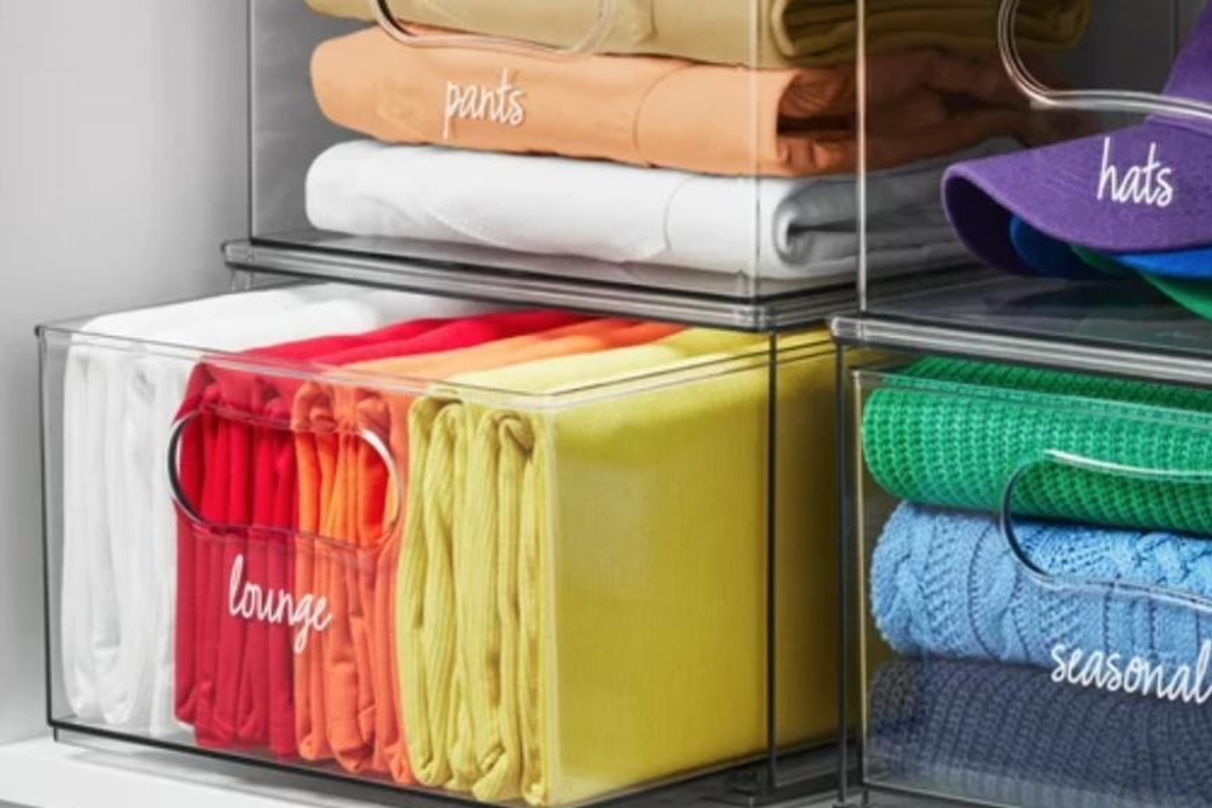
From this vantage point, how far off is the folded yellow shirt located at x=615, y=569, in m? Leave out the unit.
2.368
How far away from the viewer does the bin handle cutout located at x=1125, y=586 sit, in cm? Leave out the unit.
227.3
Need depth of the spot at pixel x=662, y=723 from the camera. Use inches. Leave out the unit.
95.1
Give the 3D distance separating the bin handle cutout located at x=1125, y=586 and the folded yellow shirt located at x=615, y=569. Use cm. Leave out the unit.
27.0
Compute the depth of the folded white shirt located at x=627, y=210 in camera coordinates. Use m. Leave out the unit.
2.457
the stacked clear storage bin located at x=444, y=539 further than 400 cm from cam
Nope
